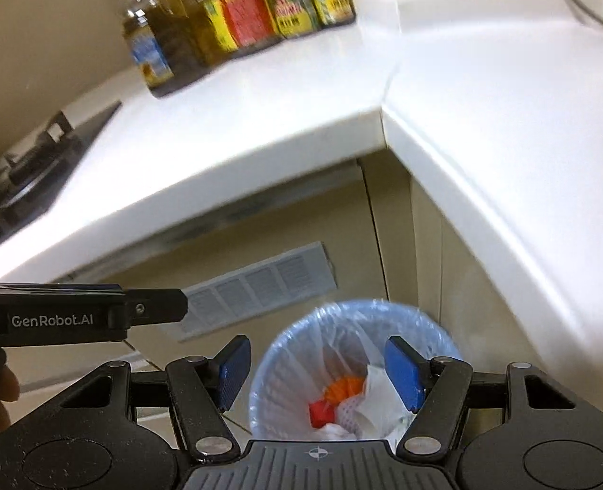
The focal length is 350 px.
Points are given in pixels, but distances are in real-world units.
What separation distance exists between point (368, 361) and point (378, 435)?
0.362ft

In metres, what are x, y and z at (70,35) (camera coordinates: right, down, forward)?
(-0.536, -0.487, 0.585)

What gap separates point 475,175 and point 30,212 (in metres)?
0.496

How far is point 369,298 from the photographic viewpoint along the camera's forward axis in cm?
45.4

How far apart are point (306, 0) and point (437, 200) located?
48.6cm

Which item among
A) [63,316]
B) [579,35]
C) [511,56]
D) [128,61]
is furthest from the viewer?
[128,61]

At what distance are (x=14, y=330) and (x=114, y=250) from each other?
22.6 cm

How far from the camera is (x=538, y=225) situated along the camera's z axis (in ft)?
0.467

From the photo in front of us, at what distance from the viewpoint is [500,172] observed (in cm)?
17.5

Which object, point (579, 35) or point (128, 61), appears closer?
point (579, 35)

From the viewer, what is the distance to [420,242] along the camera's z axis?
1.245 feet

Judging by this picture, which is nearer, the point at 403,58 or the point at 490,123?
the point at 490,123

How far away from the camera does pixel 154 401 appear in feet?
0.271

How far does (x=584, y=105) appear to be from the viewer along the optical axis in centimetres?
20.3

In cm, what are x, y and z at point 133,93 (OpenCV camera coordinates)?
(-36.4, -33.0, 66.2)

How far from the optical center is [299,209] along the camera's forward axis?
0.344 m

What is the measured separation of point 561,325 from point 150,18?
0.604m

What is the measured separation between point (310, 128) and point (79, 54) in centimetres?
72.7

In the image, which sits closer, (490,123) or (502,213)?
(502,213)

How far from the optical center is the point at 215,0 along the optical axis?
18.45 inches

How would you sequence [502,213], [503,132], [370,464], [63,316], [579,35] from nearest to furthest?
[370,464], [63,316], [502,213], [503,132], [579,35]

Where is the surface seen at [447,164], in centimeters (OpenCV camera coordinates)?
(8.4, -4.8, 19.2)

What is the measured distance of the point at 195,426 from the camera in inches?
2.48
